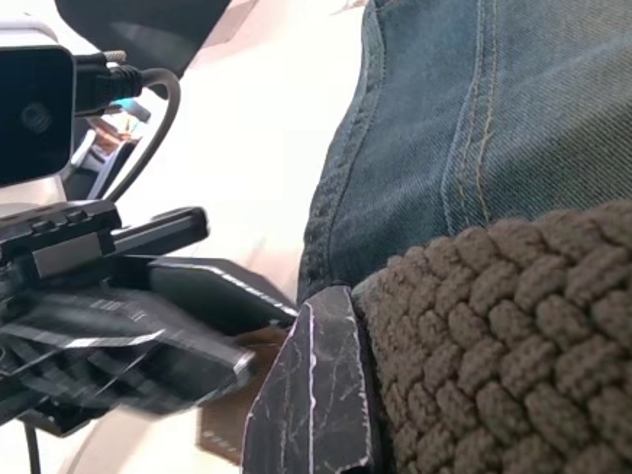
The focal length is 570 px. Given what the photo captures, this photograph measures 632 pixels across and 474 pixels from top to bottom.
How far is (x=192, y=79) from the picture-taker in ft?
2.253

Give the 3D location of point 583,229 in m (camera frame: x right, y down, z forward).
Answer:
(0.032, -0.001, 0.066)

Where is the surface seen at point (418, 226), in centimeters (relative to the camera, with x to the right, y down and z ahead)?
(3.5, -0.3, 19.3)

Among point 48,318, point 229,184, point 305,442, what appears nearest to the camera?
point 305,442

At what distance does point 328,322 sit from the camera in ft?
0.256

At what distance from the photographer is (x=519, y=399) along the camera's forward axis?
61mm

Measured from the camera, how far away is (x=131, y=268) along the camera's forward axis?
0.531 feet

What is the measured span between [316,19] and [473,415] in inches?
15.87

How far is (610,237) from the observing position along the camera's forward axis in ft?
0.214

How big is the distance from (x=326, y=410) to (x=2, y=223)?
0.416 feet

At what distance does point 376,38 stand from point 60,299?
224 mm

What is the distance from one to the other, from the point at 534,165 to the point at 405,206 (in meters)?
0.047

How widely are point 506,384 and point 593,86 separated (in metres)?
0.139

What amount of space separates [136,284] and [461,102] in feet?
0.452

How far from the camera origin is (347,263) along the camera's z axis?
0.212 meters

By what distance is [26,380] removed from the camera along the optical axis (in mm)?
140

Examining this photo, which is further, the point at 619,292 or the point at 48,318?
the point at 48,318

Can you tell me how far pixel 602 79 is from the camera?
0.550 ft

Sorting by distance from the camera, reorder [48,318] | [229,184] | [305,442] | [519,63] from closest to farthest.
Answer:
[305,442]
[48,318]
[519,63]
[229,184]

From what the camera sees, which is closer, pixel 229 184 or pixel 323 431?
pixel 323 431

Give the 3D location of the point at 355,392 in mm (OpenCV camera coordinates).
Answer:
(5, 18, 66)

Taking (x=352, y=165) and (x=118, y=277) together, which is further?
(x=352, y=165)

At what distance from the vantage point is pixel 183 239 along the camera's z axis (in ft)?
0.647
